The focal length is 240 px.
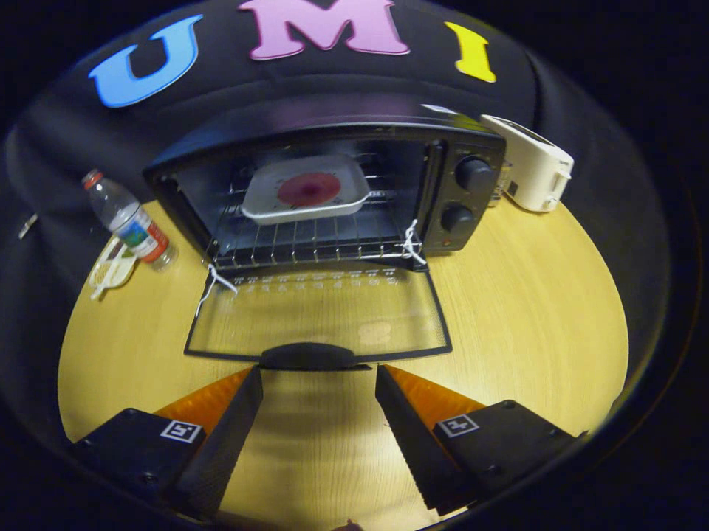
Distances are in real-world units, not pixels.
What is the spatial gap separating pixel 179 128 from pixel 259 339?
605 millimetres

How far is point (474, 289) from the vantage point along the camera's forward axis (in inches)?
9.64

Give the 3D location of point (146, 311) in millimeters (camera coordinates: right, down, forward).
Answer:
(-274, 72, 220)

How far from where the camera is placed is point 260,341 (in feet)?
0.687

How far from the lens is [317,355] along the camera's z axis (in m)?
0.203

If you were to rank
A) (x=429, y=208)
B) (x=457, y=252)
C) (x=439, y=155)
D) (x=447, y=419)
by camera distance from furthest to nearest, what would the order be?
1. (x=457, y=252)
2. (x=429, y=208)
3. (x=439, y=155)
4. (x=447, y=419)

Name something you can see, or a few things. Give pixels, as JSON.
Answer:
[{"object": "toaster oven", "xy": [327, 188]}, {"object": "glass door", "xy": [318, 313]}, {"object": "desk", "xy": [526, 317]}, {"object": "wire rack", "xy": [312, 239]}, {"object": "water bottle", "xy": [129, 220]}, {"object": "white appliance", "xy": [531, 162]}]

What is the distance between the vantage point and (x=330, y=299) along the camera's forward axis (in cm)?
23.7

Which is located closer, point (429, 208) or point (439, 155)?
point (439, 155)

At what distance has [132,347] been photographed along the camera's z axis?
0.625 feet

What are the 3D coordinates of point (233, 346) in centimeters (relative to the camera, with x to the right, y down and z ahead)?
(-12.1, 9.5, 20.6)

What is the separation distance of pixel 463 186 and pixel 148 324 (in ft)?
1.293

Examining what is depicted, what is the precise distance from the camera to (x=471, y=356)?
20.3 centimetres

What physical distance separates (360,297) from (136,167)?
734 millimetres

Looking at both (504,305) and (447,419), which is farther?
(504,305)

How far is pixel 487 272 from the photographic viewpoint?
10.21 inches

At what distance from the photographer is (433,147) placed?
0.499ft

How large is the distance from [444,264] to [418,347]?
0.114 metres
